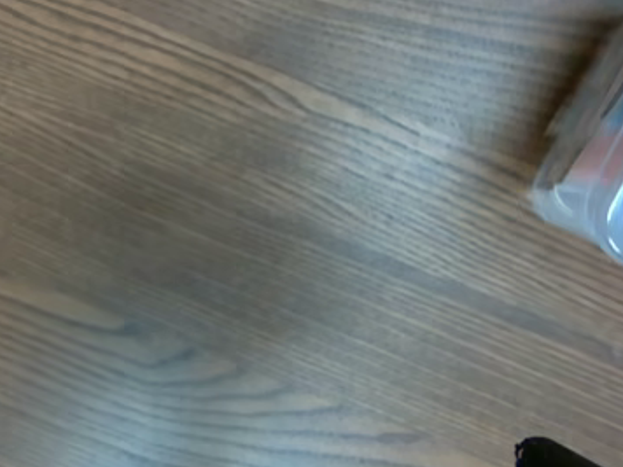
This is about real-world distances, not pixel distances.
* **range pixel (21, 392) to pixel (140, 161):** 6.3 in
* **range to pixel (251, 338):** 12.8 in
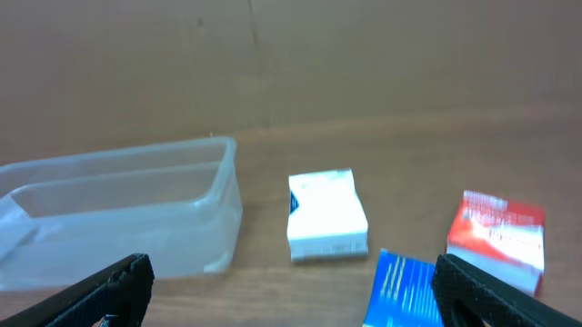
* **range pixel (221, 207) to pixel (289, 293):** 4.1 in
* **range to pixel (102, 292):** 2.8 in
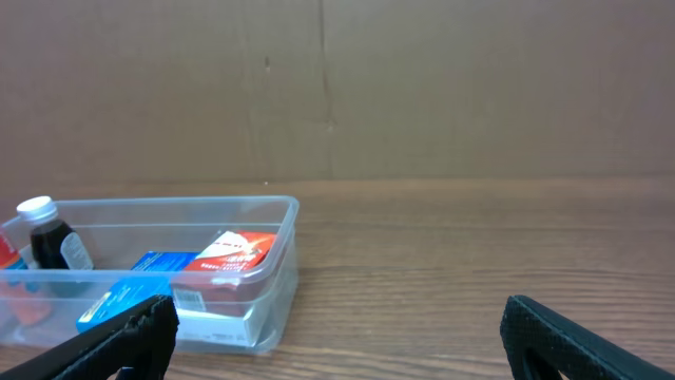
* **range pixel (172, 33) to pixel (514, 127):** 24.2 in
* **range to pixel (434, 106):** 23.1 in
